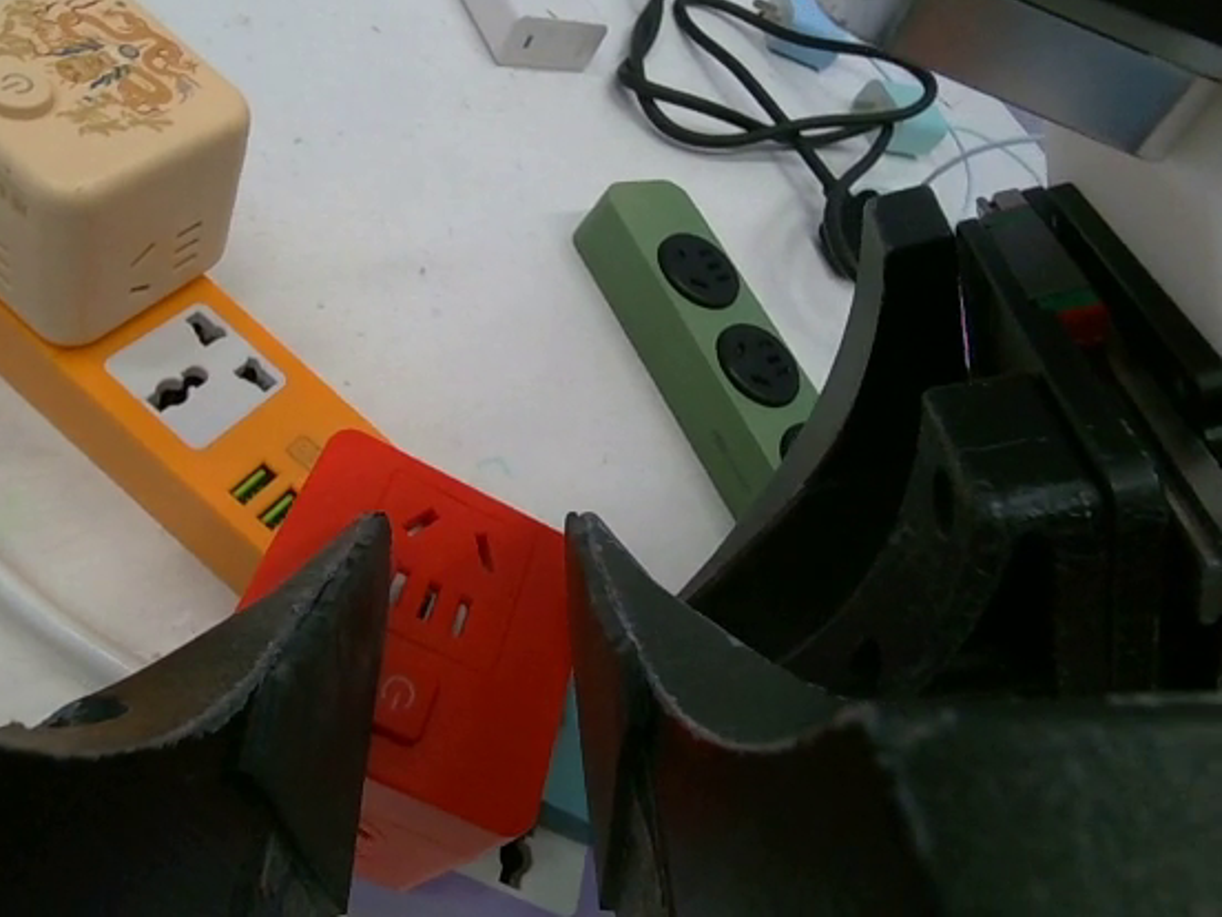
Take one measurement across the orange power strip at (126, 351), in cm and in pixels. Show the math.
True size ≈ 5.1 cm
Edges: (58, 428), (188, 283)
Size in pixels = √((188 − 58)² + (428 − 283)²) = 195 px
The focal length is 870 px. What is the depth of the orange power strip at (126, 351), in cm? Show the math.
Depth = focal length × true size / size in pixels = 870 × 5.1 / 195 = 22.8 cm
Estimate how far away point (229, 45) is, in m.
0.337
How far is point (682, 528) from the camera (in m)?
0.304
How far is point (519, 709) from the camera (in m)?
0.149
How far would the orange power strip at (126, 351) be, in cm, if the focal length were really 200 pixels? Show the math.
Depth = focal length × true size / size in pixels = 200 × 5.1 / 195 = 5.2 cm
